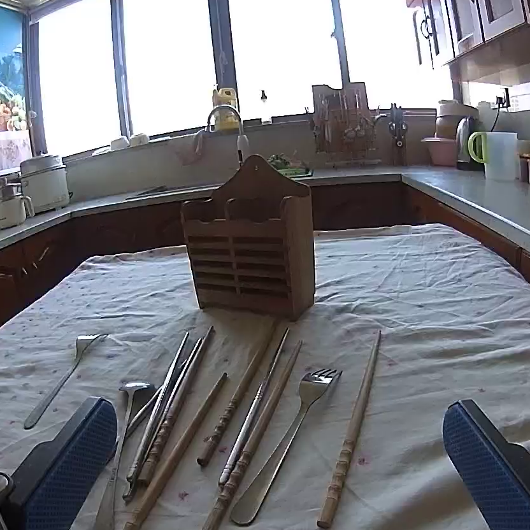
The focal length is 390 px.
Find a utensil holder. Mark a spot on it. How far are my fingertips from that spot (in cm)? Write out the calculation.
Where the fingertips would meet: at (281, 395), depth ≈ 12.9 cm
Utensil holder: at (249, 248), depth ≈ 43.7 cm
Forward = object depth - fingertip depth = 43.7 - 12.9 = 30.8 cm
Right of the fingertips ≈ -3.3 cm
Down from the fingertips ≈ -7.9 cm
Distance = sqrt(forward^2 + right^2 + down^2) = sqrt(30.8^2 + (-3.3)^2 + (-7.9)^2) = 32.0 cm
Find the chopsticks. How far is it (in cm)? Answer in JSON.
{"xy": [353, 427], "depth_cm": 26.3}
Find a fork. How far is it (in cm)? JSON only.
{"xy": [310, 391], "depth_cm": 31.0}
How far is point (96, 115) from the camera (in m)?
2.104
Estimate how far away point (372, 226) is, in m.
1.467
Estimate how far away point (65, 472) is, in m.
0.072
